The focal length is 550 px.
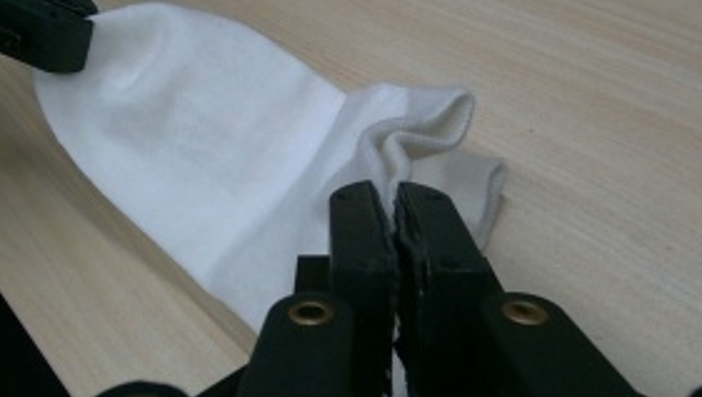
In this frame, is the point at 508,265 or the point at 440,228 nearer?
the point at 440,228

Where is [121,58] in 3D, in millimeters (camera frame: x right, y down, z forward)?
(-79, -48, 183)

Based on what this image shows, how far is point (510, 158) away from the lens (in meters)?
0.18

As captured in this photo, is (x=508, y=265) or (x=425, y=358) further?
(x=508, y=265)

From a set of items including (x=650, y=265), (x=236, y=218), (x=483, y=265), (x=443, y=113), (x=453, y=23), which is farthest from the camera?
(x=453, y=23)

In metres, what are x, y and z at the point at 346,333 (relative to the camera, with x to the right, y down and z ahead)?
(-0.001, 0.016, 0.066)

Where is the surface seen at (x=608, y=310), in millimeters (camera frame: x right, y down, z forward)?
(70, 31, 149)

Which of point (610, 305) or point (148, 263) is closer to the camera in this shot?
point (610, 305)

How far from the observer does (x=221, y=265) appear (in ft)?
0.58

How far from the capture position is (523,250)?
0.16m

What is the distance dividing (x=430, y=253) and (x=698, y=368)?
0.10 meters

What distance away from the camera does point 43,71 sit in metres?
0.18

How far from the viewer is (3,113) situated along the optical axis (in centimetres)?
25.2

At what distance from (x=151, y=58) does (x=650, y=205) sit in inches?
6.50

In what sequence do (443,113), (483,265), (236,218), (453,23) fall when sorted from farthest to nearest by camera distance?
(453,23) > (236,218) > (443,113) > (483,265)

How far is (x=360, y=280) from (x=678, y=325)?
0.360ft

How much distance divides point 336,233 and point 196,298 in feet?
0.36

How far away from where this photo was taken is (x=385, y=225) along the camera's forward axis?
0.297ft

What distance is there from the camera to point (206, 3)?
0.26 meters

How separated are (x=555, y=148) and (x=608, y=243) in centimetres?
3.6

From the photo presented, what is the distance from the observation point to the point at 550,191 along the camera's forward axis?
17.1 cm

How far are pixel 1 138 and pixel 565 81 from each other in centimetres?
24.1

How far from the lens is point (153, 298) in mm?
183
